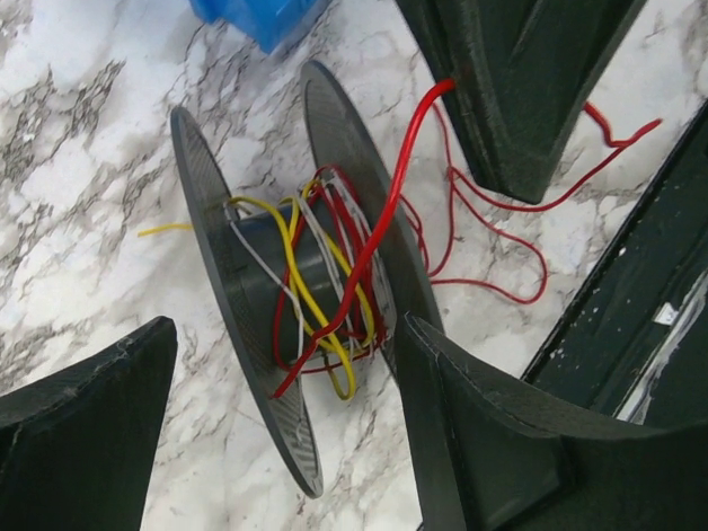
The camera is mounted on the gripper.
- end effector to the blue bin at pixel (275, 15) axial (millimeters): 243
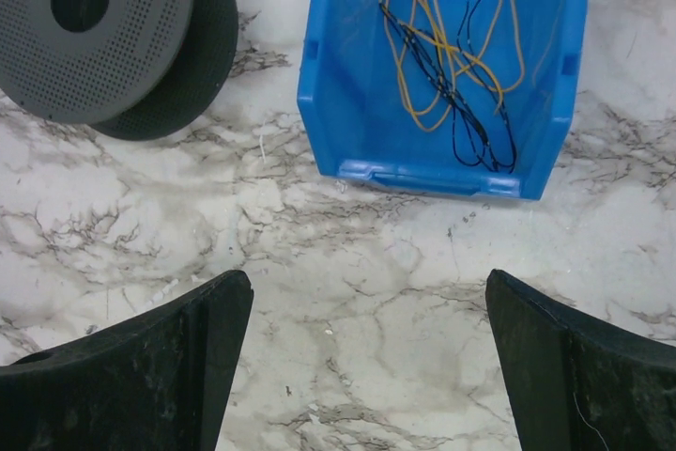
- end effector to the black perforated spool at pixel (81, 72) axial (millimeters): 214
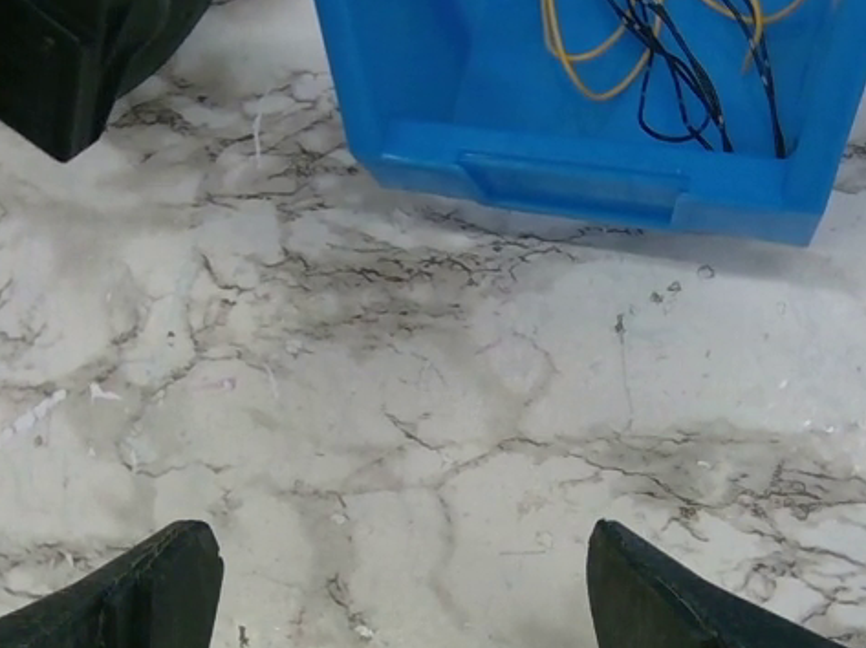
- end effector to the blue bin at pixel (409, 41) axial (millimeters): 192
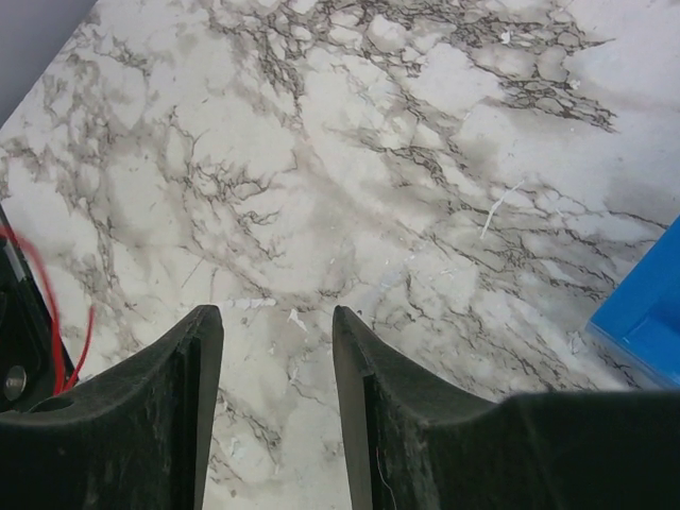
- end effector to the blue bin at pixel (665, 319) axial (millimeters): 11
